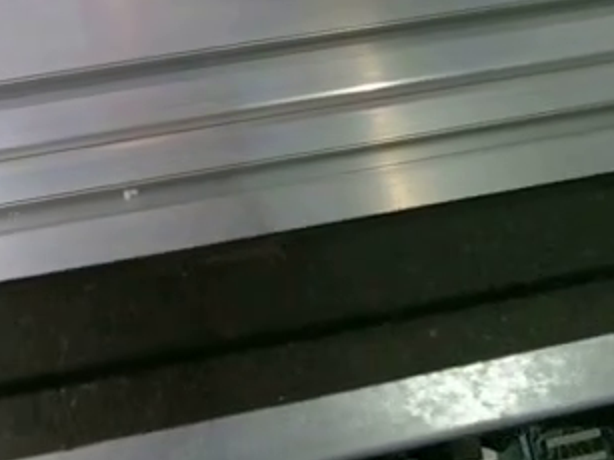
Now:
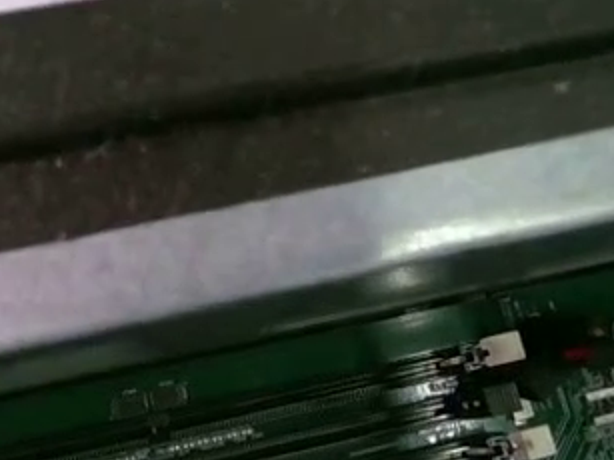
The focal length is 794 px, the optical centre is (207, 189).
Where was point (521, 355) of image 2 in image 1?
hidden
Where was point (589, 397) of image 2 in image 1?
[549, 443]
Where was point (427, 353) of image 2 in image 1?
hidden
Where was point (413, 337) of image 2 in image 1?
hidden
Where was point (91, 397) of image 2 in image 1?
hidden
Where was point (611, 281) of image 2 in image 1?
hidden
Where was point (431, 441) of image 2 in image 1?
out of view
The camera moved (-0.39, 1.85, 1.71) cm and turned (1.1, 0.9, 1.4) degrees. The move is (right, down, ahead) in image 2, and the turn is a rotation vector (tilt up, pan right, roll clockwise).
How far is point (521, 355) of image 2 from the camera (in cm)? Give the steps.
Match in image 1: hidden, so can't triangulate
Depth by eye ≈ 17.4 cm
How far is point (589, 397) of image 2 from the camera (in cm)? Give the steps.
Match in image 1: (549, 443)
Lens distortion: small
Corrected for the turn = (549, 443) rotated by (-1.1, -0.9, -1.4) degrees = (543, 450)
Shift in y = 450 - 397 = 53 px
Pixels from centre = 450 - 189 = 261 px
Depth = (focal length · move down - pixels from centre · move ahead) / shift = (794 · 1.85 - 261 · 1.71) / 53 = (1468.9 - 446.31) / 53 = 1022.59 / 53 = 19.3 cm
